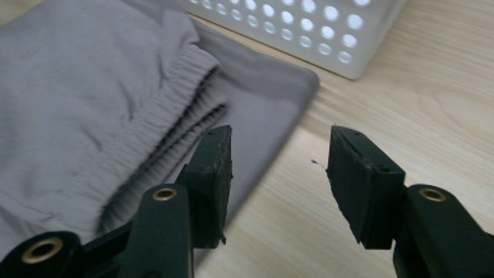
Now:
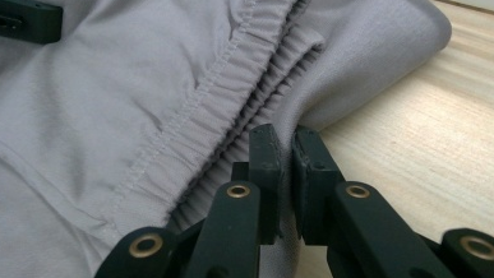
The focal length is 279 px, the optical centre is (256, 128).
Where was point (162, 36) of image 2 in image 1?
[106, 79]
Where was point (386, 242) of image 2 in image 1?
on the gripper
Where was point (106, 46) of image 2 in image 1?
[61, 83]
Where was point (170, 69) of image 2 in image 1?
[109, 105]
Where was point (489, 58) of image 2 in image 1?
[335, 107]
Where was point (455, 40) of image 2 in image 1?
[316, 93]
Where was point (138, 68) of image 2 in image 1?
[85, 102]
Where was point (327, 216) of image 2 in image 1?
on the gripper
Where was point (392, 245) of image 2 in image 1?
on the gripper
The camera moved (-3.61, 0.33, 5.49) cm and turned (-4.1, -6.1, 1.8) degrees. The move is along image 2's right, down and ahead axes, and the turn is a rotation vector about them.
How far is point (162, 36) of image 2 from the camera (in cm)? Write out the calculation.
In image 1: (106, 79)
Lens distortion: small
Without the rotation = (106, 79) rotated by (4.1, 6.1, -1.8) degrees = (139, 65)
Parallax in y = 65 - 36 = 29 px
Pixels from centre = 65 - 128 = -63 px
Depth = (focal length * move down - pixels from centre * move ahead) / parallax = (279 * 0.33 - (-63) * 5.49) / 29 = (92.07 - (-345.87)) / 29 = 437.94 / 29 = 15.1 cm
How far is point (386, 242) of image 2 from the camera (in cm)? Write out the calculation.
In image 1: it moves with the camera, so can't triangulate
Depth by eye ≈ 5.2 cm
